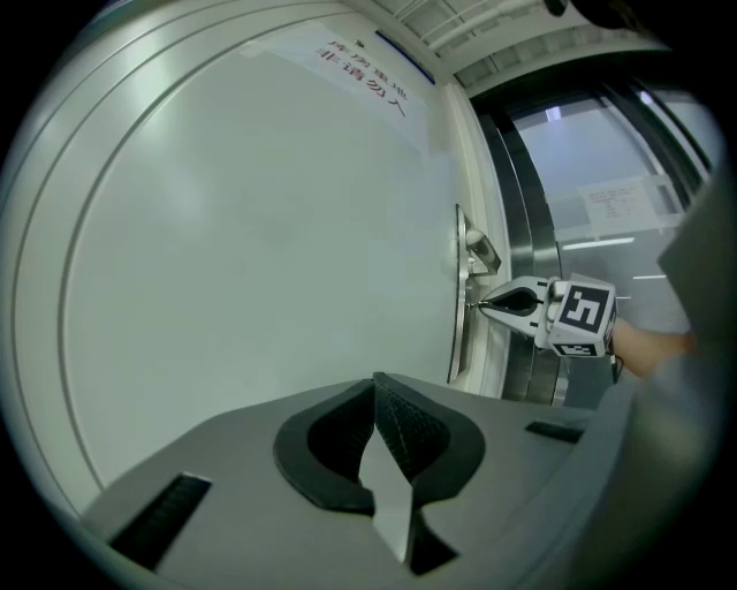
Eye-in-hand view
Find the depth of the plate at (463, 299). [cm]
Answer: 27.8
From where this photo was taken, how far away is point (342, 180) in cm?
Answer: 14.4
is point (469, 272) nearer to camera compared to point (342, 378)
Write 1 for yes and 0 for no.
Answer: 0
Distance from camera: which is greater, point (375, 159) or point (447, 364)?
Answer: point (447, 364)
Depth ordering question: point (392, 247) in front of point (349, 371) relative to the camera? Write 1 for yes and 0 for no.
Answer: 0
